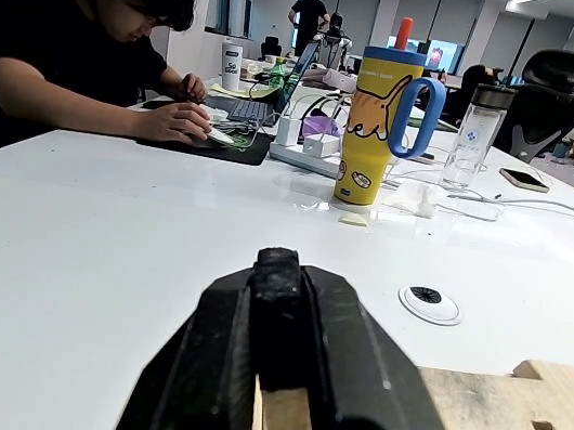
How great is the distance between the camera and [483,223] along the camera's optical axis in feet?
1.72

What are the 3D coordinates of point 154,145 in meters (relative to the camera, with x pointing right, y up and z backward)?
(-0.220, 0.113, -0.553)

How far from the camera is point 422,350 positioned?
25.0cm

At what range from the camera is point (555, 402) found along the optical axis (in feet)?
0.64

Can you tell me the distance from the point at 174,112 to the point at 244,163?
0.17 metres

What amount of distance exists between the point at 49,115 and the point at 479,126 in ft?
2.49

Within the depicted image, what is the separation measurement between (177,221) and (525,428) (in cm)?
32.6

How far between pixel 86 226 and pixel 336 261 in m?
0.25

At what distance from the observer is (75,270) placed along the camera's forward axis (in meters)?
0.25

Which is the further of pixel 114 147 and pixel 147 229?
pixel 114 147

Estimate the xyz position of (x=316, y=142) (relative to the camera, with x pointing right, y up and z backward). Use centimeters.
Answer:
(5.2, 12.6, -60.0)

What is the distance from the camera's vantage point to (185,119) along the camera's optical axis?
0.61 m

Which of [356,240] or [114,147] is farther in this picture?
[114,147]

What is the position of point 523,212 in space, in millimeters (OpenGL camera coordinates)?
(424, 2, -609)

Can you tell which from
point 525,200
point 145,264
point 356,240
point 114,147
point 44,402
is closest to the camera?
point 44,402

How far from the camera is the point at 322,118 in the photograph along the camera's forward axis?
0.69 meters

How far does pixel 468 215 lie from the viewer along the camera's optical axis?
0.55m

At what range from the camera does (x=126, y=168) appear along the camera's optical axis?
0.45 metres

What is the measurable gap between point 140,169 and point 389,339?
0.46 metres

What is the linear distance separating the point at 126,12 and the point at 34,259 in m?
0.68

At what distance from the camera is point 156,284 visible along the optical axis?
25.4cm

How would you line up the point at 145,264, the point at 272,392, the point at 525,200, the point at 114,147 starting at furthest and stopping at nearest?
the point at 525,200 → the point at 114,147 → the point at 145,264 → the point at 272,392
